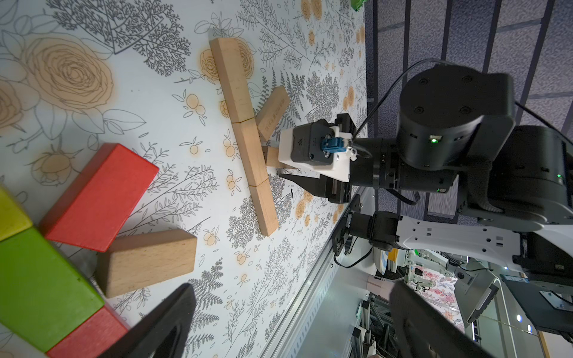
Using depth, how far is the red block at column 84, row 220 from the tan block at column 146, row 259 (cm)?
The red block at column 84, row 220 and the tan block at column 146, row 259 sit about 4.5 centimetres from each other.
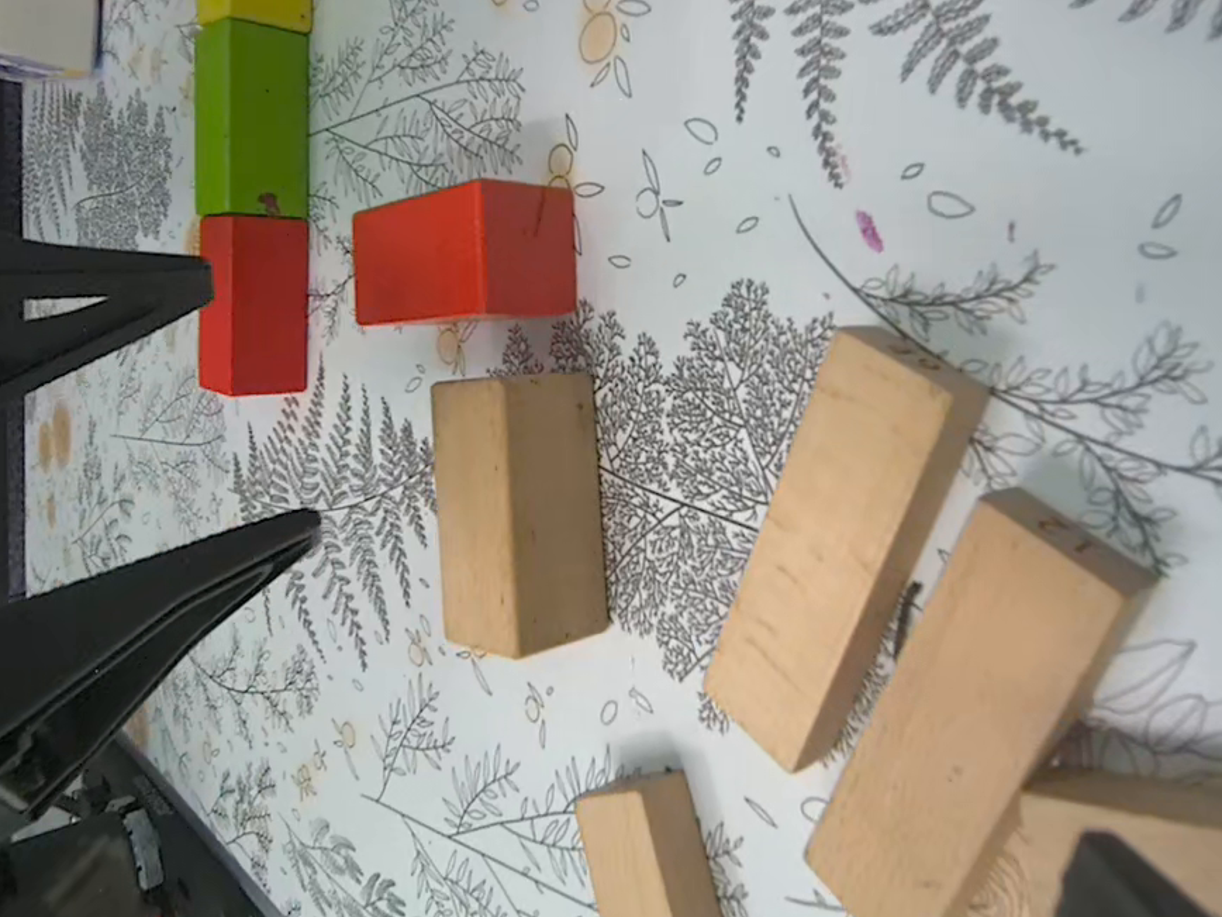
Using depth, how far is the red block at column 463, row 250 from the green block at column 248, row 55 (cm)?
The red block at column 463, row 250 and the green block at column 248, row 55 sit about 14.9 centimetres from each other.
